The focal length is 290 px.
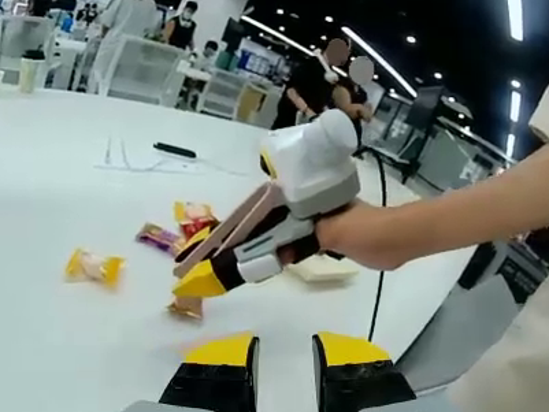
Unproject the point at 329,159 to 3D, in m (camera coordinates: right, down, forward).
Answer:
(0.042, -0.036, 0.219)

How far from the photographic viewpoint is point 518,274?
2123 mm

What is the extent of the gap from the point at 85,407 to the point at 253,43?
6.084 metres

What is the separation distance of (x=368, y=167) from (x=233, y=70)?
9.249 feet

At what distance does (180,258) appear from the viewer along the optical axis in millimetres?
290

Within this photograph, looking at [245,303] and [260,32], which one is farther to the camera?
[260,32]

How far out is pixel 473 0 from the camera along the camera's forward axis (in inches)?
80.70

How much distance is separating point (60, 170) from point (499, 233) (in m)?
0.653

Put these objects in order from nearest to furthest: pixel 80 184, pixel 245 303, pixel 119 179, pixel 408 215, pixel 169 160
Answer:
pixel 408 215 < pixel 245 303 < pixel 80 184 < pixel 119 179 < pixel 169 160

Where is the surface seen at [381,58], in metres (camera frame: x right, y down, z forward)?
(2.078, -2.883, 4.878)

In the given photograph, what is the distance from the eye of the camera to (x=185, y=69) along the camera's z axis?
2.962 metres

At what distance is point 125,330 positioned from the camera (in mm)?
256

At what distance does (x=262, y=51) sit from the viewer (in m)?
5.188

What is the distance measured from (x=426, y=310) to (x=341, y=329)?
270 millimetres

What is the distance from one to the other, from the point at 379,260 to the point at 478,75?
204.70 inches

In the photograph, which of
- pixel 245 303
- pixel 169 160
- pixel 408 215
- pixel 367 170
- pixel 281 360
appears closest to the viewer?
pixel 408 215

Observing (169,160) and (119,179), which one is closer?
(119,179)

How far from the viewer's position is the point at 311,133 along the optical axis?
0.216 meters

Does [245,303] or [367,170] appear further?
[367,170]

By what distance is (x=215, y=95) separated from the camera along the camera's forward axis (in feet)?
9.825

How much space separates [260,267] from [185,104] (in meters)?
3.300

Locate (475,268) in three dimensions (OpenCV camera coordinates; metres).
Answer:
(2.288, 0.735, 2.684)

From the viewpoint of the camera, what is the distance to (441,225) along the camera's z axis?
0.229 meters
